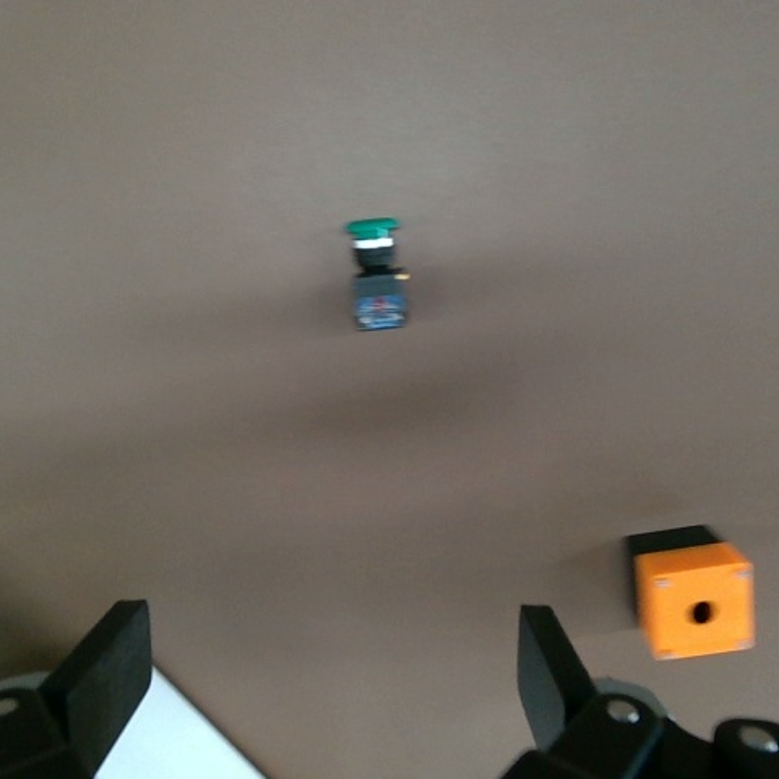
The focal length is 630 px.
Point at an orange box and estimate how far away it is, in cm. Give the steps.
Pixel: (692, 593)
Edges: (689, 548), (704, 654)
Apparent span = sqrt((704 - 689)**2 + (654 - 548)**2) = 107 px
Actual span ~ 8.4 cm
Depth = focal length * actual span / apparent span = 630 * 8.4 / 107 = 49.5 cm
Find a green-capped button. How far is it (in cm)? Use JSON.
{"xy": [375, 275], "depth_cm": 45.3}
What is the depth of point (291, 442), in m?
0.517
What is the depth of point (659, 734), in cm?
10.0
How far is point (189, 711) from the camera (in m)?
0.578
